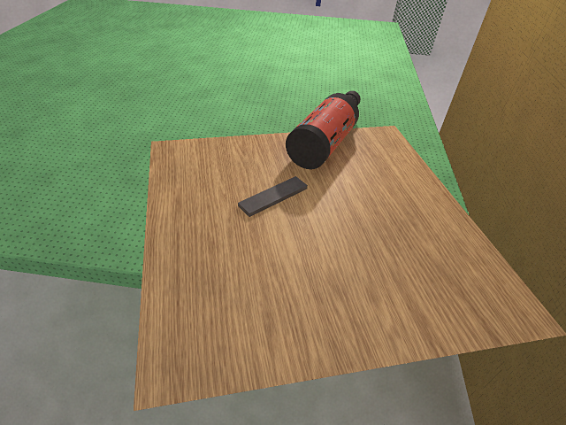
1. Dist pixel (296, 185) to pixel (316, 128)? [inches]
3.4 inches
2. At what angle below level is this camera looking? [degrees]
43 deg
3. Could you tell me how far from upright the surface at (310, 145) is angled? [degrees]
0 deg
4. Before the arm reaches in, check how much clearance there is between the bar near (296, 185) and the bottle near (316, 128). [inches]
1.3 inches
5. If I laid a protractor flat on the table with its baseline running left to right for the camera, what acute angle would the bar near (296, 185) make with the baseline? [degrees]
39 deg
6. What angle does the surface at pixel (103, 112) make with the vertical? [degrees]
90 deg
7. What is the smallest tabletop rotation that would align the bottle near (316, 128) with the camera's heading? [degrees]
25 deg
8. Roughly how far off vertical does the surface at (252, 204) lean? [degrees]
90 deg
